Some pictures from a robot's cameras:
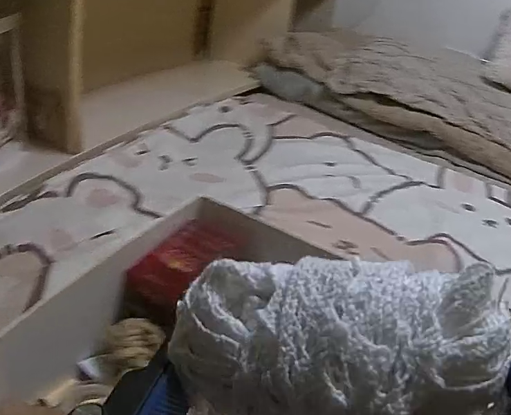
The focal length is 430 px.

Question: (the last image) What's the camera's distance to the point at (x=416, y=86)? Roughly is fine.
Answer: It's 89 centimeters away.

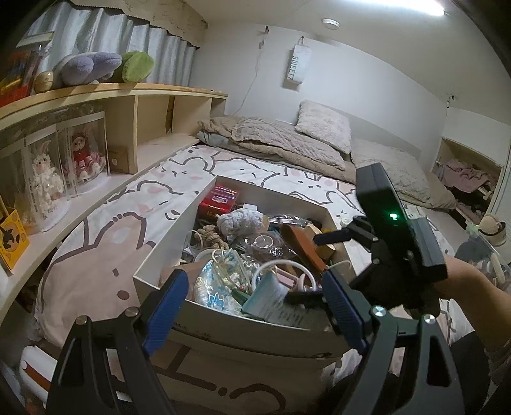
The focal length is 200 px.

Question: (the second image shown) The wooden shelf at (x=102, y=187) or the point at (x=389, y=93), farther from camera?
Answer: It would be the point at (x=389, y=93).

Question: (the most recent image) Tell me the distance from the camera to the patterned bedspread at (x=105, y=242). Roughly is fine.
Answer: Estimated at 30 centimeters.

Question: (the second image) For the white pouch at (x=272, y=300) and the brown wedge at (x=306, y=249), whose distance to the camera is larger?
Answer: The brown wedge is deeper.

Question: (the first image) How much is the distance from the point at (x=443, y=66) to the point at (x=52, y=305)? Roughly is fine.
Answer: roughly 100 centimeters

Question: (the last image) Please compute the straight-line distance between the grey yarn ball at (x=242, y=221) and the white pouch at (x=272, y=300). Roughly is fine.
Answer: 15 centimeters

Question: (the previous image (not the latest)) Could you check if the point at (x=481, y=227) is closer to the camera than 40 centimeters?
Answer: no

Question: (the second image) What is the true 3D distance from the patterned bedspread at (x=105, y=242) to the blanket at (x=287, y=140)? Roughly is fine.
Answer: I'd say 98 centimeters.

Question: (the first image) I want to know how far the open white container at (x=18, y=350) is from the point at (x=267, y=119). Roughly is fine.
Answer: Approximately 72 centimeters.

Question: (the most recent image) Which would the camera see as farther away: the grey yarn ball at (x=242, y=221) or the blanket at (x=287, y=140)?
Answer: My answer is the blanket.

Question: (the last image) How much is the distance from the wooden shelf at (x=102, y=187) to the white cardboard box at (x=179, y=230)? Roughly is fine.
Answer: The distance is about 37 centimeters.

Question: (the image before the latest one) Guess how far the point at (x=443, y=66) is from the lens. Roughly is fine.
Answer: About 94 centimeters.

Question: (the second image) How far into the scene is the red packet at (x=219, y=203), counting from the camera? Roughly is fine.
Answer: It's roughly 36 centimeters from the lens.

